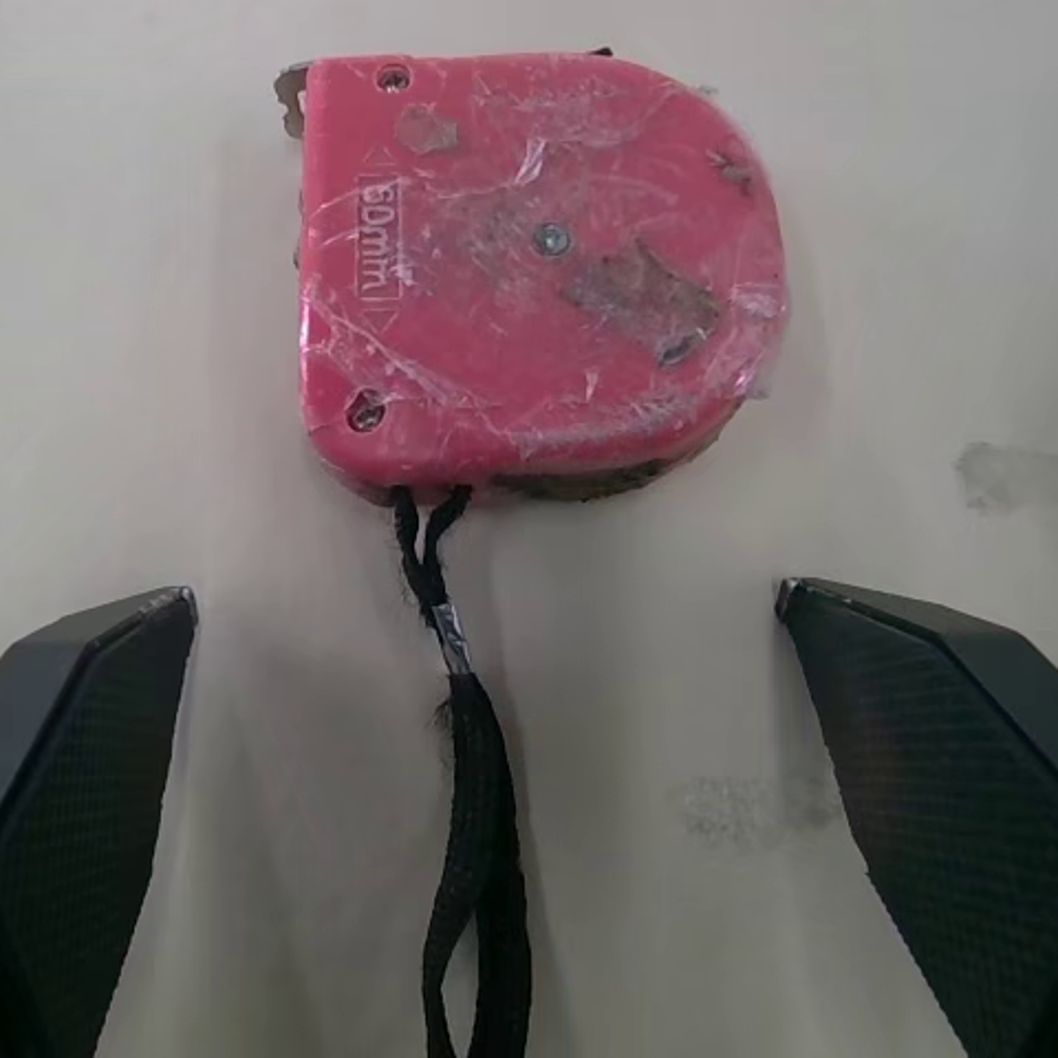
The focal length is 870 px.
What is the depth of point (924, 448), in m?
0.111
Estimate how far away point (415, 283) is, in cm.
10.3
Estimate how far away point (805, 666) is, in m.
0.098
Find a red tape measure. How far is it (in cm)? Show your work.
Location: (534, 265)
Opposite edges: (300, 275), (785, 275)
Span in the image = 785 - 300 = 485 px
Physical span ~ 5.8 cm
Depth = focal length * physical span / span in the image = 870 * 5.8 / 485 = 10.4 cm
